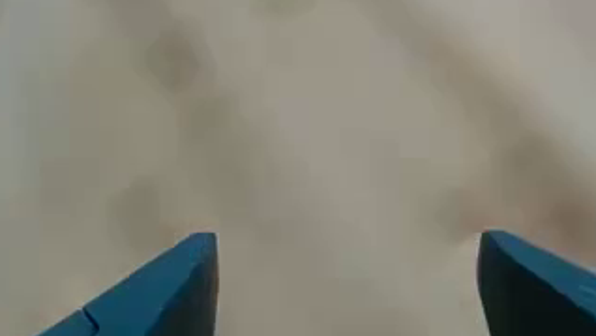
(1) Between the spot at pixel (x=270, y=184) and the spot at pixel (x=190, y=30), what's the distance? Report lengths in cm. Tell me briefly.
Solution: Approximately 9.5 cm.
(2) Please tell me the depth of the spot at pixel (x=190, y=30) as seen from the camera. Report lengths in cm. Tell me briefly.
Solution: The depth is 31.6 cm.
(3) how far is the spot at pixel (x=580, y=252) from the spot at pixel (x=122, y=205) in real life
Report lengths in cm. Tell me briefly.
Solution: The distance is about 20.6 cm.
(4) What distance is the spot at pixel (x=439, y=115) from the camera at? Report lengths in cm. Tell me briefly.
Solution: Somewhere near 28.4 cm.
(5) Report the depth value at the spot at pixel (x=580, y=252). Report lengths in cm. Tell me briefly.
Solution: Approximately 25.7 cm.
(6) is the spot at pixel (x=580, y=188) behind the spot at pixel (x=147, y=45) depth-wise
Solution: No
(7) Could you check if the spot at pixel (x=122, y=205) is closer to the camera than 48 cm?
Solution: Yes
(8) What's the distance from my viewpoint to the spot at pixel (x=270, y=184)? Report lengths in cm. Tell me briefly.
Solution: Roughly 28.5 cm from the viewpoint.
